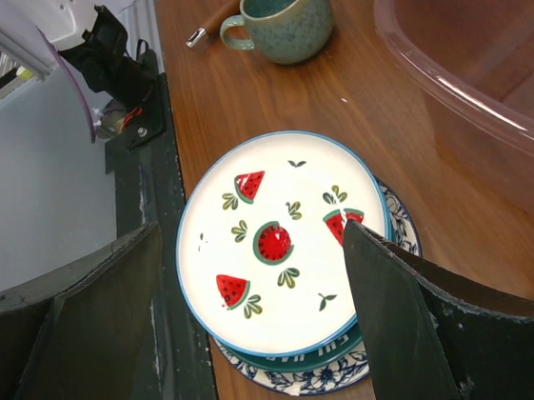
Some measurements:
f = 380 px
- The plate at x=260, y=257 closer than 30 centimetres to the fingertips?
A) No
B) Yes
- B)
- In this image, is the teal mug less than 70 centimetres from the tips of the fingers?
A) No
B) Yes
- B)
